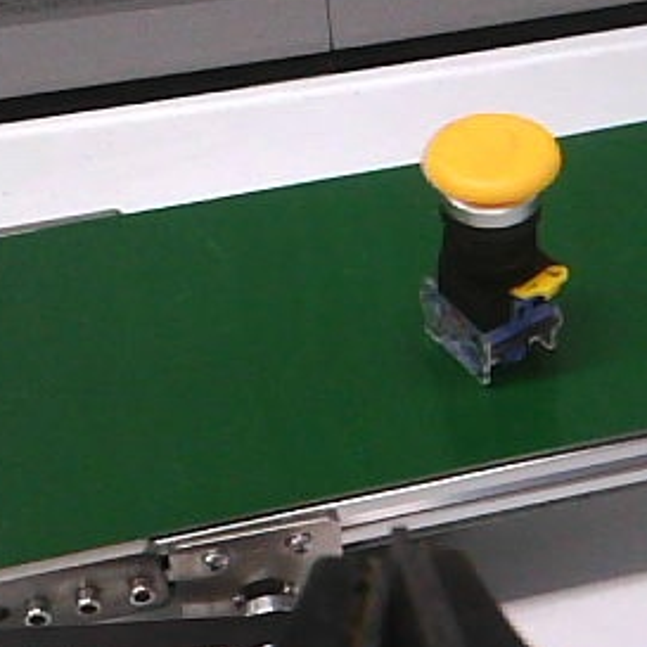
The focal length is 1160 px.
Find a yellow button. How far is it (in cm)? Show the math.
Location: (489, 157)
Edges: (425, 159), (560, 159)
Span in pixels = 560 - 425 = 135 px
Actual span ~ 3.7 cm
Depth = focal length * actual span / span in pixels = 1160 * 3.7 / 135 = 31.8 cm
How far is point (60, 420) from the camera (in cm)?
35.9
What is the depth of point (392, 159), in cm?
55.7
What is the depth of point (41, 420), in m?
0.360
